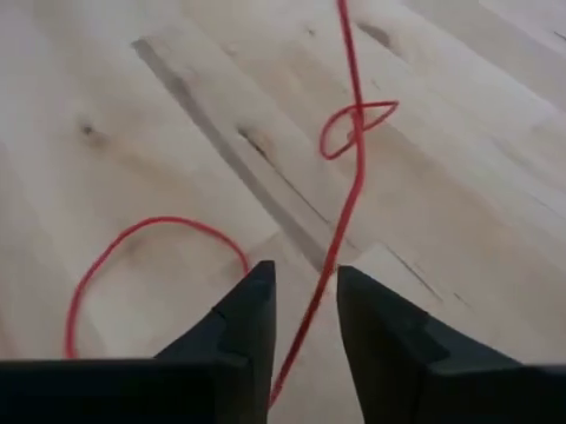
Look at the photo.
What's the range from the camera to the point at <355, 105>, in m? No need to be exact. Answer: 0.22 metres
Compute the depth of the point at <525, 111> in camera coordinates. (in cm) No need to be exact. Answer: 22 centimetres
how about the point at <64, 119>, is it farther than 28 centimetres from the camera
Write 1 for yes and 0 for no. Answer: 0
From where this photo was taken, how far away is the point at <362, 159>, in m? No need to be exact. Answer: 0.20 metres
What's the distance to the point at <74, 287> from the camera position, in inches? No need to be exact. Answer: 6 inches
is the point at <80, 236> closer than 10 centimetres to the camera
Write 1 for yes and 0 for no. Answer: 0
